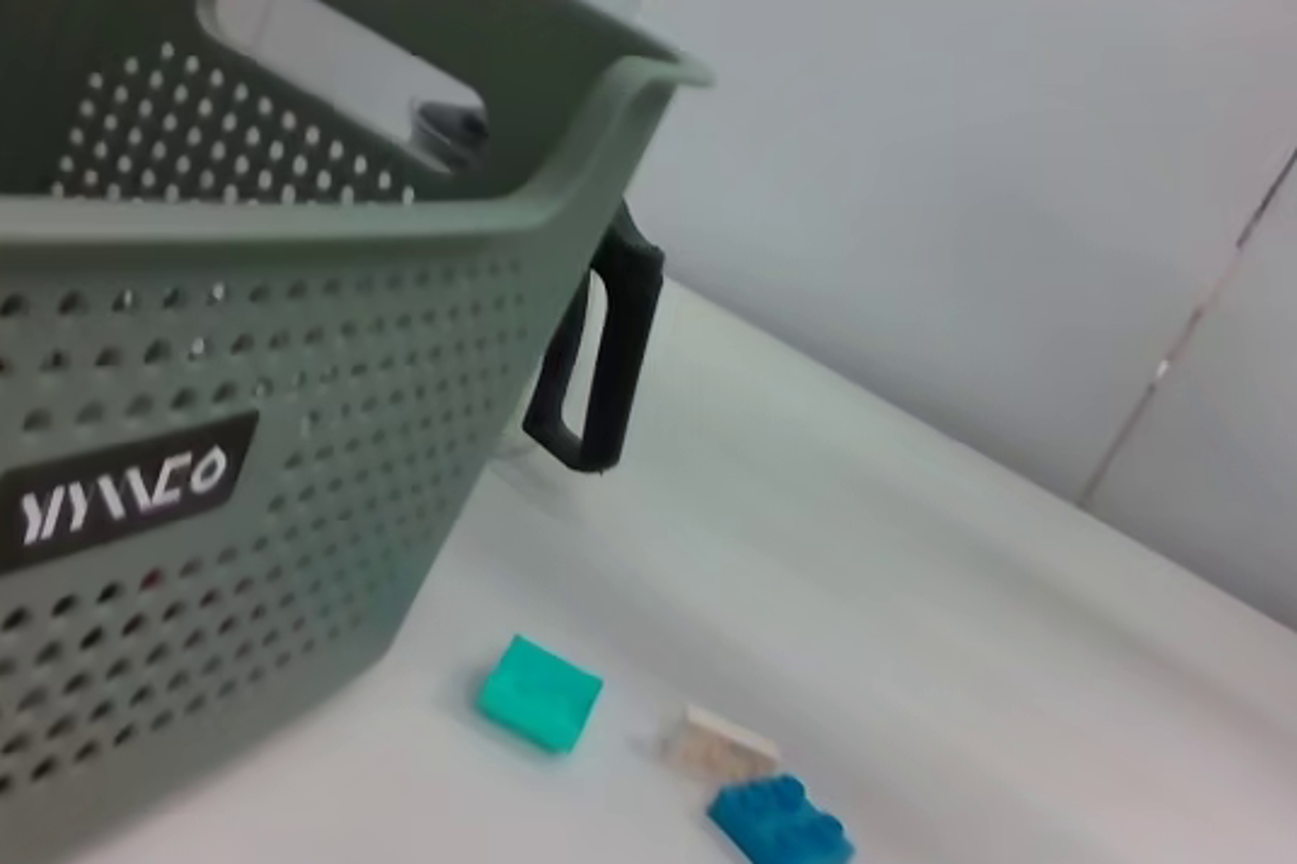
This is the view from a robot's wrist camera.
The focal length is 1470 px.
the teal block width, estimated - 3 cm
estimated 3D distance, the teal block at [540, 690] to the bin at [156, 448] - 21 cm
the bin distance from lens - 25 cm
